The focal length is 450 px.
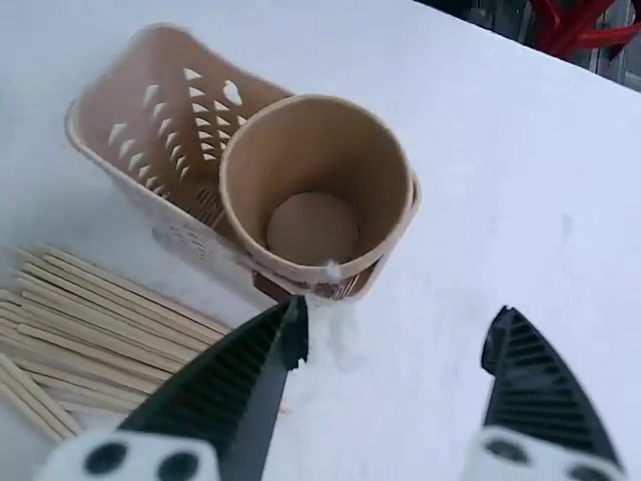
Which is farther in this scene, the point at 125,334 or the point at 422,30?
the point at 422,30

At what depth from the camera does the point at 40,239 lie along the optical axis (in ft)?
1.062

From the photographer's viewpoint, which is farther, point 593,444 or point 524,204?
point 524,204

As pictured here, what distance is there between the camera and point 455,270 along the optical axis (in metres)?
0.382

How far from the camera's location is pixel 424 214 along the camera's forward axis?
1.276 feet

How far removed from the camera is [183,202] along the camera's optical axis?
1.134 feet

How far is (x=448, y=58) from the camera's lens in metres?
0.441

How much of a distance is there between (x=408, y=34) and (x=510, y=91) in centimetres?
11.4

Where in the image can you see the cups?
(315, 191)

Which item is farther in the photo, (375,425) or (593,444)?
(375,425)

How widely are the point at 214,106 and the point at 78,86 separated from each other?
165 millimetres

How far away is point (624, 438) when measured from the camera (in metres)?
0.362

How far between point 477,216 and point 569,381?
31.8 cm

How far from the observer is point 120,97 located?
250 mm

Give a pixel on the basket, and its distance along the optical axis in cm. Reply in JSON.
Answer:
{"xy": [131, 111], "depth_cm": 26.2}

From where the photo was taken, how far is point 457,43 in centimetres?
44.9

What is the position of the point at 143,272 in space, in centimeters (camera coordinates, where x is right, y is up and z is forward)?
(-13.7, -2.3, 33.1)

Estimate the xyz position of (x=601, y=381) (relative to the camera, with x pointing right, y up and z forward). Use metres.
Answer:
(0.224, -0.116, 0.375)

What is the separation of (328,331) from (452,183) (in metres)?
0.173
